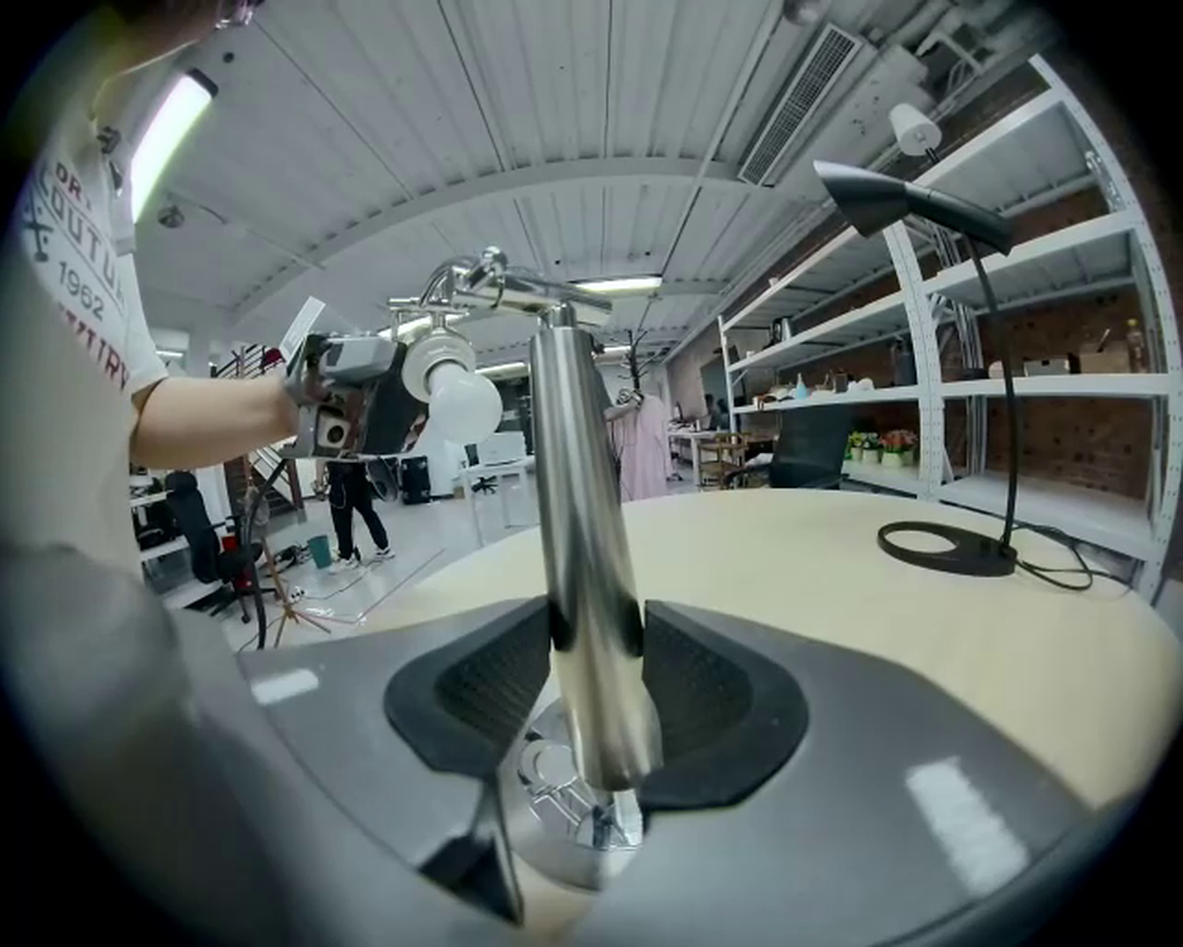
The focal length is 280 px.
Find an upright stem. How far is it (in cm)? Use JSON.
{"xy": [588, 539], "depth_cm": 8.3}
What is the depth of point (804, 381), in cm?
213.2
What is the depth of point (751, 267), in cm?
234.9
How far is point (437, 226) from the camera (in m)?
1.713
